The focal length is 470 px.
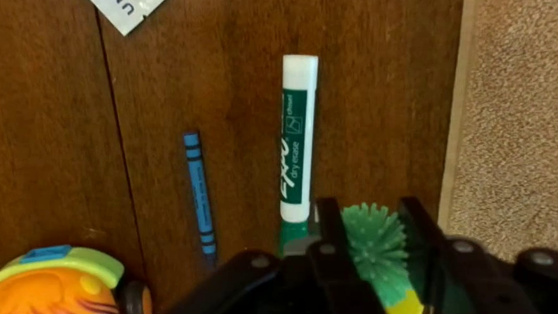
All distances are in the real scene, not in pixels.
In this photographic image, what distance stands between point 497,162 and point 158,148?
7.89 inches

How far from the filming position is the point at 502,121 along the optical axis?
0.273 meters

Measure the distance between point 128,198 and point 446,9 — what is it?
20.8 cm

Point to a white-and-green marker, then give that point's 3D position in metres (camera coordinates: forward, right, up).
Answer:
(297, 144), at (0.253, 0.010, 0.006)

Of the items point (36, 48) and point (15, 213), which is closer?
point (36, 48)

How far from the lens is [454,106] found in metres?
0.271

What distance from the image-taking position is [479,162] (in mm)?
279

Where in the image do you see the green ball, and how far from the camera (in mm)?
(375, 247), 165 mm

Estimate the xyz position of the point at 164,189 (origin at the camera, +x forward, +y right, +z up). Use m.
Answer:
(0.271, -0.066, -0.019)

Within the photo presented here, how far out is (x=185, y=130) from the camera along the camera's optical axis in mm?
263

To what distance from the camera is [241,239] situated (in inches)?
11.18

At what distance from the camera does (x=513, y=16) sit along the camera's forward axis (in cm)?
25.4

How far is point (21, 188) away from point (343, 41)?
0.197 metres

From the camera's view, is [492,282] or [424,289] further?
[424,289]

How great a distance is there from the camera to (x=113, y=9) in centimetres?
23.9

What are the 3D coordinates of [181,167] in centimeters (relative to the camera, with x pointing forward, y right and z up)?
(26.8, -5.6, -0.6)

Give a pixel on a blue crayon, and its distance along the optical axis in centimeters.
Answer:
[200,192], 26.4 centimeters

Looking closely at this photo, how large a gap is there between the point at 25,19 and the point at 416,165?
0.228m

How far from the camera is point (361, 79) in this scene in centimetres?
26.4

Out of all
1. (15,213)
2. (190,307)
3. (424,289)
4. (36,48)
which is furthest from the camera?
(15,213)
